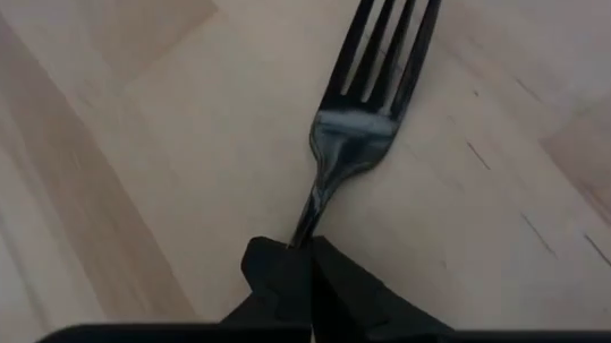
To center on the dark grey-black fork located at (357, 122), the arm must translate right.
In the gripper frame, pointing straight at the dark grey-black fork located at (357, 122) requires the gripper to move up.
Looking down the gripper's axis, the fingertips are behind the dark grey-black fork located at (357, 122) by 1.1 cm.
